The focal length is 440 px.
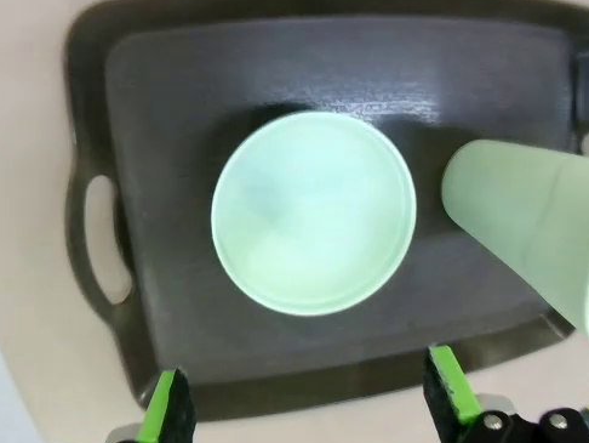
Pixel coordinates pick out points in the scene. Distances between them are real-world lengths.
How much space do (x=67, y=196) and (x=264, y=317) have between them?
0.168 m

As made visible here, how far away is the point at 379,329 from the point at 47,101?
1.007 feet

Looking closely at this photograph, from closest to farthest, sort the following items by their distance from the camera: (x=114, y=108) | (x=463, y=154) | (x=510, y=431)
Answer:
(x=510, y=431), (x=114, y=108), (x=463, y=154)

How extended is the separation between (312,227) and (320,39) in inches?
4.96

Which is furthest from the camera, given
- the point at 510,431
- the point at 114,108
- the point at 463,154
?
the point at 463,154

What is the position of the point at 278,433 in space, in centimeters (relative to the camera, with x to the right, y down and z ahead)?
(-1.4, 19.6, 37.5)

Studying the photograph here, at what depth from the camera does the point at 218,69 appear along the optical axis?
0.865ft

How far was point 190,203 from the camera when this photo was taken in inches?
11.28

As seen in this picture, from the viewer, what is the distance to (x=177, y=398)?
0.407ft

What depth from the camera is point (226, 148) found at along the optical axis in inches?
11.04

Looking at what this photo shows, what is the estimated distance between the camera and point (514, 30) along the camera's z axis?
30.4 centimetres

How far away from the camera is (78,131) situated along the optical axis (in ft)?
0.841

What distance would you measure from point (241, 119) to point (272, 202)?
0.187 ft

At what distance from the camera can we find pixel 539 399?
18.62 inches

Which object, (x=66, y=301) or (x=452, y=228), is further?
(x=452, y=228)

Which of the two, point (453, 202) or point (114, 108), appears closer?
point (114, 108)

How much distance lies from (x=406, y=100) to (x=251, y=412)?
279 millimetres

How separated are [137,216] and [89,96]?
0.086 meters

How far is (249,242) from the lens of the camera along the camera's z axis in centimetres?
28.2

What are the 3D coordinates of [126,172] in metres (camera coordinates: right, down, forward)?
(-0.109, -0.031, 0.271)

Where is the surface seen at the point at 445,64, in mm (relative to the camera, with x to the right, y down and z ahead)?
(113, -115, 299)

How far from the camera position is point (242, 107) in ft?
0.901

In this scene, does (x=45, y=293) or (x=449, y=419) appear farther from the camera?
(x=45, y=293)
